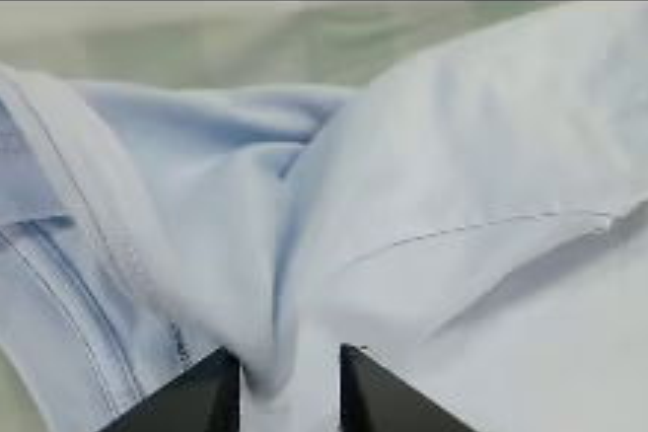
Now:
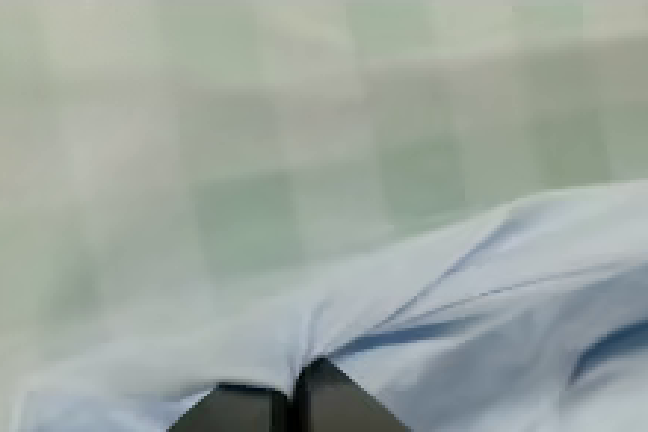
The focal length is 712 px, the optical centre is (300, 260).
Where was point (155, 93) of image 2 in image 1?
out of view
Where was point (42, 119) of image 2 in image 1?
out of view
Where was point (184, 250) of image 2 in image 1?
out of view
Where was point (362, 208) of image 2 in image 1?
out of view
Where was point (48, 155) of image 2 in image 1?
out of view
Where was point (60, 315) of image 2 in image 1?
out of view
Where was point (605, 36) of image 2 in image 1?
out of view
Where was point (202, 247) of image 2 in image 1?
out of view
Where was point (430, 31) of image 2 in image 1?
out of view
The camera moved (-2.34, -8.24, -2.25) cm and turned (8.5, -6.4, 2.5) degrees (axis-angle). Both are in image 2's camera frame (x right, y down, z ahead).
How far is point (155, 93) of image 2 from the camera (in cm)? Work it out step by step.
In image 1: out of view, so can't triangulate
Depth by eye ≈ 25.9 cm
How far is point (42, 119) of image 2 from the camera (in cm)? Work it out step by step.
In image 1: out of view, so can't triangulate
Depth by eye ≈ 24.5 cm
